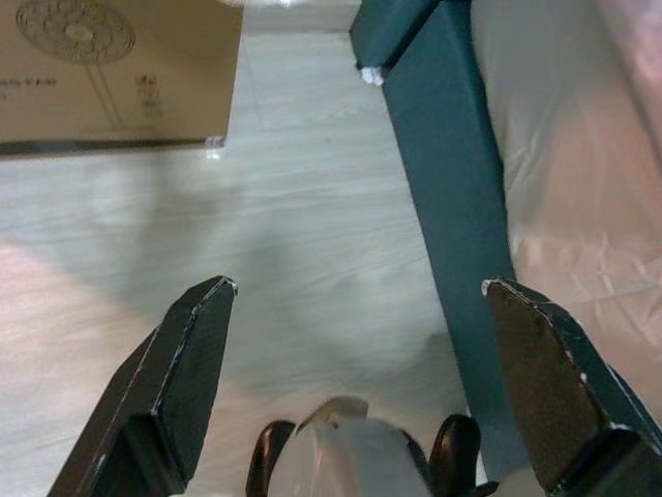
depth difference (the spot at (370, 19) farther than the spot at (580, 173)) = 29.6 centimeters
closer one (the spot at (549, 75), the spot at (183, 379)) = the spot at (183, 379)
farther item, the spot at (520, 162) vs the spot at (340, 87) = the spot at (340, 87)
